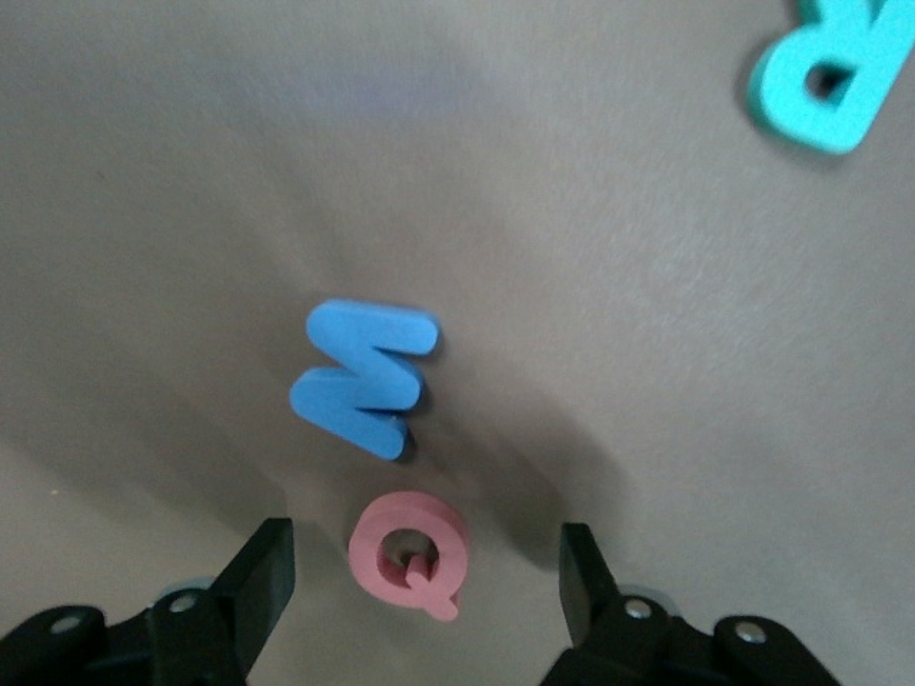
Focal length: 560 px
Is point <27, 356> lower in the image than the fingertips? No.
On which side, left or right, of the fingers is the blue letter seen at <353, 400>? Left, I think.
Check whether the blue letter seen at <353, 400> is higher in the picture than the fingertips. Yes.
